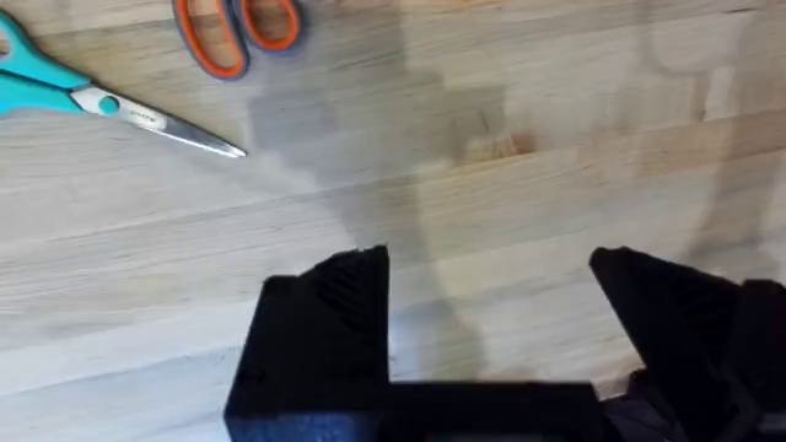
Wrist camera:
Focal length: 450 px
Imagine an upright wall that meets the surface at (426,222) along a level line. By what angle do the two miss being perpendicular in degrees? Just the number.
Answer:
0
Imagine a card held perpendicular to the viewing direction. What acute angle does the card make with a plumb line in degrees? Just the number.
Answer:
60
